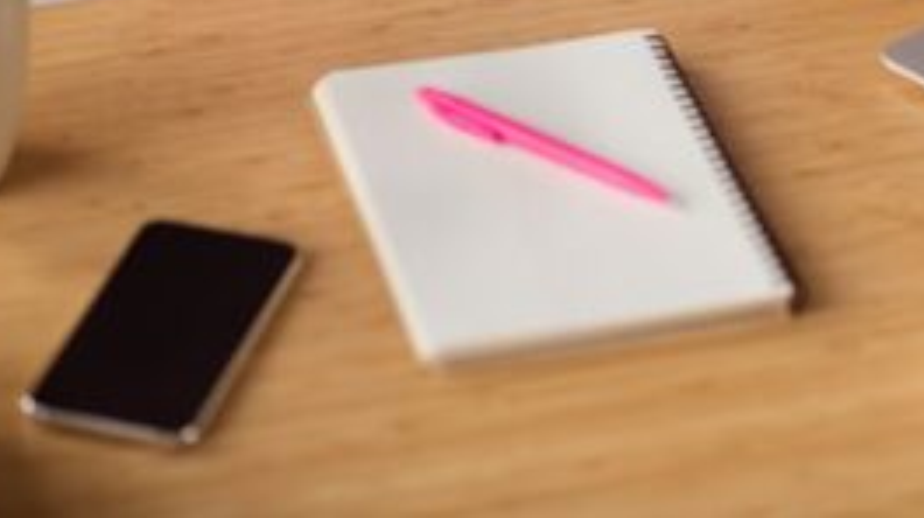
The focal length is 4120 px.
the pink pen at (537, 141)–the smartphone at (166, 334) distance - 0.6 ft
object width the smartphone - 0.2 ft
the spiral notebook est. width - 0.4 ft
